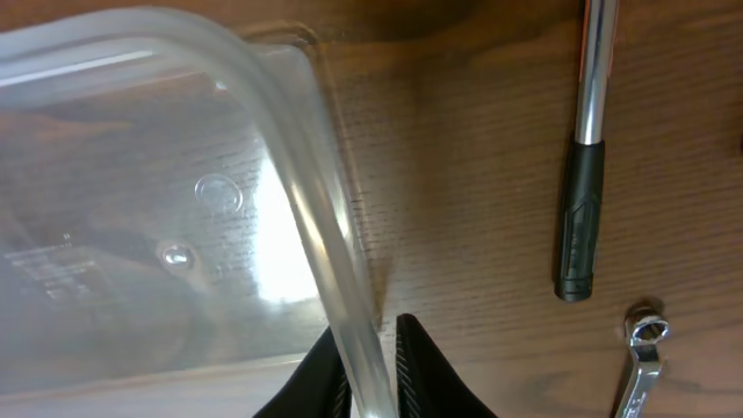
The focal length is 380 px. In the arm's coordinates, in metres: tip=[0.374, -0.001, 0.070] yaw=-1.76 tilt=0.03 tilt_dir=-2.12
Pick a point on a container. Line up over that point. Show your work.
Container: at (184, 265)
Spot straight below the gripper: (364, 207)
Error right in the picture ~ -0.088 m
Error up in the picture ~ -0.031 m
Picture right, in the arm's axes = (cos(yaw), sin(yaw)) = (cos(-1.76), sin(-1.76)) = (-0.188, -0.982)
Picture up, in the arm's axes = (-sin(yaw), cos(yaw)) = (0.982, -0.188)
Move = error right * picture right + error up * picture up = -0.088 * (-0.188, -0.982) + (-0.031) * (0.982, -0.188) = (-0.014, 0.092) m
New position = tip + move = (0.374, -0.001) + (-0.014, 0.092) = (0.360, 0.091) m
Length of the move = sqrt((-0.014)**2 + 0.092**2) = 0.093 m
Already lined up (within 0.02 m)? 0.093 >= 0.02, so no
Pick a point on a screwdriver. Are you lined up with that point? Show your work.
Screwdriver: at (582, 187)
Spot straight below the gripper: (364, 207)
Error right in the picture ~ 0.089 m
Error up in the picture ~ 0.014 m
Picture right, in the arm's axes = (cos(yaw), sin(yaw)) = (cos(-1.76), sin(-1.76)) = (-0.188, -0.982)
Picture up, in the arm's axes = (-sin(yaw), cos(yaw)) = (0.982, -0.188)
Move = error right * picture right + error up * picture up = 0.089 * (-0.188, -0.982) + 0.014 * (0.982, -0.188) = (-0.003, -0.090) m
New position = tip + move = (0.374, -0.001) + (-0.003, -0.090) = (0.371, -0.091) m
Length of the move = sqrt((-0.003)**2 + (-0.090)**2) = 0.090 m
Lined up (within 0.02 m)? 0.090 >= 0.02, so no
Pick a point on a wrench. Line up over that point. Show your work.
Wrench: at (646, 325)
Spot straight below the gripper: (364, 207)
Error right in the picture ~ 0.146 m
Error up in the picture ~ -0.067 m
Picture right, in the arm's axes = (cos(yaw), sin(yaw)) = (cos(-1.76), sin(-1.76)) = (-0.188, -0.982)
Picture up, in the arm's axes = (-sin(yaw), cos(yaw)) = (0.982, -0.188)
Move = error right * picture right + error up * picture up = 0.146 * (-0.188, -0.982) + (-0.067) * (0.982, -0.188) = (-0.093, -0.131) m
New position = tip + move = (0.374, -0.001) + (-0.093, -0.131) = (0.281, -0.132) m
Length of the move = sqrt((-0.093)**2 + (-0.131)**2) = 0.161 m
Already lined up (within 0.02 m)? 0.161 >= 0.02, so no
